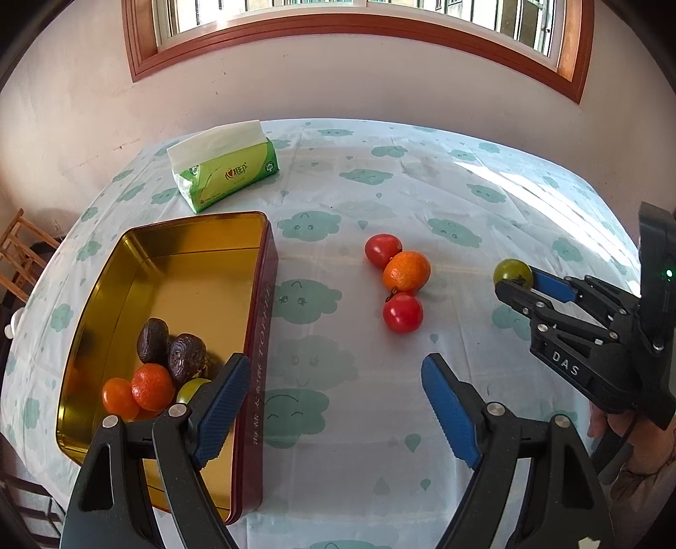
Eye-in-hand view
Input: In this image, which is closer: the orange tomato @ (407, 271) or the green tissue pack @ (219, 161)? Tell me briefly.
Output: It's the orange tomato.
Input: Say how far the green tomato @ (510, 269) is from the green tissue pack @ (219, 161). Tell me briefly.
Output: Estimated: 33.4 cm.
Input: To pick up the orange tomato @ (407, 271), how wide is it across? Tell me briefly.
Output: About 3.9 cm across.
Input: Which of the red tomato @ (381, 248) and the green tomato @ (510, 269) is at the front, depth-wise? Tell me briefly.
Output: That would be the green tomato.
